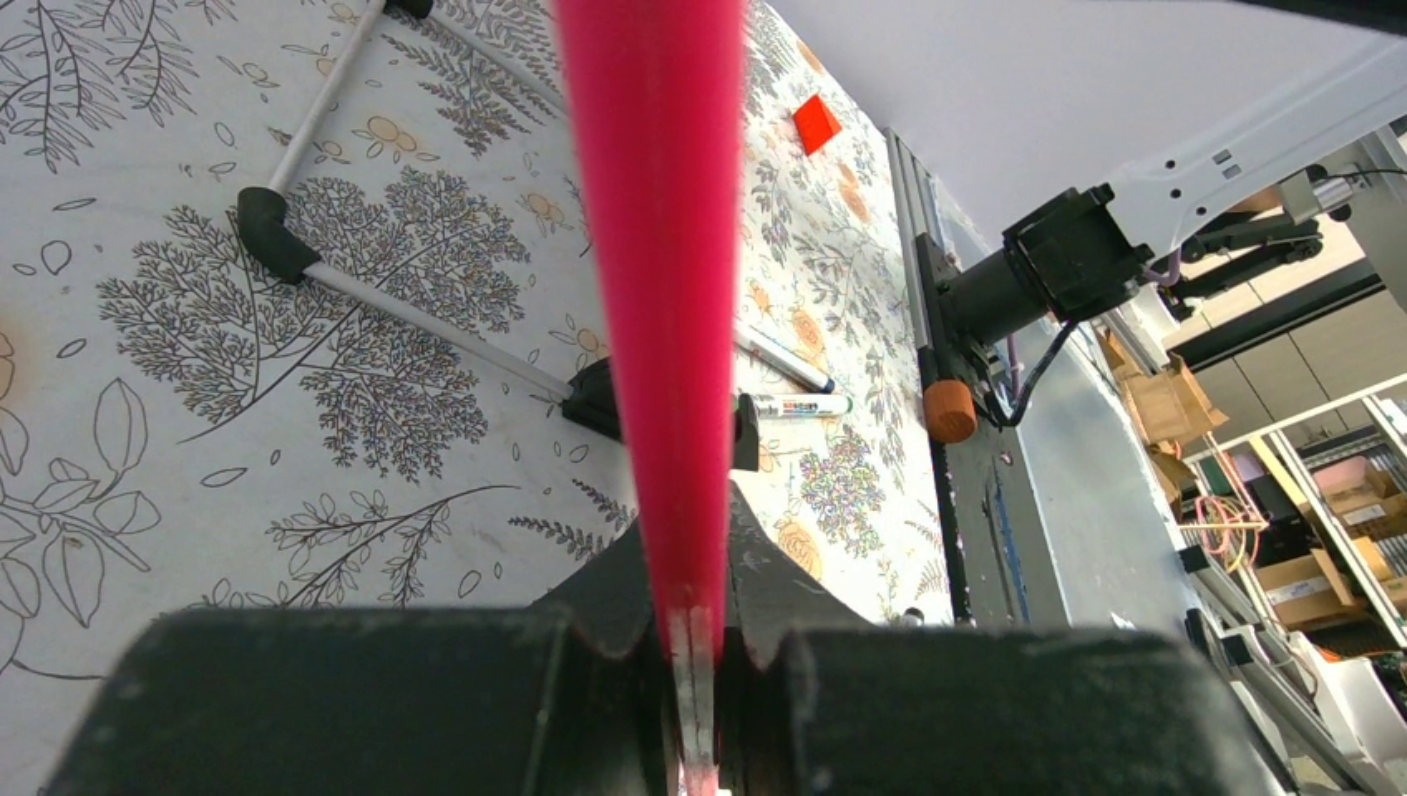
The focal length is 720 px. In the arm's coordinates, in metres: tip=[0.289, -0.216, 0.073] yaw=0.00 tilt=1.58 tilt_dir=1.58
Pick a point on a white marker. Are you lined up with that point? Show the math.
White marker: at (813, 405)
Spot straight below the gripper: (524, 601)
Error right in the picture ~ 0.129 m
Error up in the picture ~ 0.141 m
Picture right, in the arm's axes = (cos(yaw), sin(yaw)) = (cos(0.00), sin(0.00)) = (1.000, 0.000)
Picture up, in the arm's axes = (-sin(yaw), cos(yaw)) = (0.000, 1.000)
Move = error right * picture right + error up * picture up = 0.129 * (1.000, 0.000) + 0.141 * (0.000, 1.000) = (0.129, 0.141) m
New position = tip + move = (0.289, -0.216) + (0.129, 0.141) = (0.418, -0.075) m
Length of the move = sqrt(0.129**2 + 0.141**2) = 0.191 m
Lined up (within 0.02 m)? 0.191 >= 0.02, so no
